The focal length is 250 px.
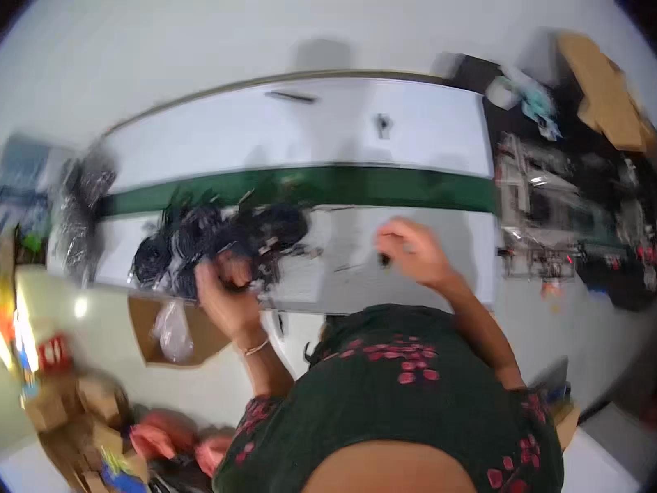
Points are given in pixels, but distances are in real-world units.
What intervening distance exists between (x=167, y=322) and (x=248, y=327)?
0.777 metres

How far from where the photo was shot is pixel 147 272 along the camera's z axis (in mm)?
561

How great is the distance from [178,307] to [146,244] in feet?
1.389

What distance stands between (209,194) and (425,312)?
1.783ft

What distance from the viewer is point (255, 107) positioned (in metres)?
0.542

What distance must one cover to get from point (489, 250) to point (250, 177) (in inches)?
22.91

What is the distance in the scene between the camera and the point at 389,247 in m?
0.335

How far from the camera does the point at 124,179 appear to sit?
61.8 cm

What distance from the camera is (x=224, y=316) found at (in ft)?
0.989

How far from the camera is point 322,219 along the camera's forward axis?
1.790 feet

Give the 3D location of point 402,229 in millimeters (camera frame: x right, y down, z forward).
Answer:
(97, -23, 324)

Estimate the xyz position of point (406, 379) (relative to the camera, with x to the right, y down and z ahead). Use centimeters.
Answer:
(8.2, 13.6, 22.8)

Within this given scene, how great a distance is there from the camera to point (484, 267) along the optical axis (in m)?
0.507

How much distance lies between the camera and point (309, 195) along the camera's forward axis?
1.792 ft

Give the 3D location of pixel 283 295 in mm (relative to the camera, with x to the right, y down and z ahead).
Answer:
(-97, 104, 529)

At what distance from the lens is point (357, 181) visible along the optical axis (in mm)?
558
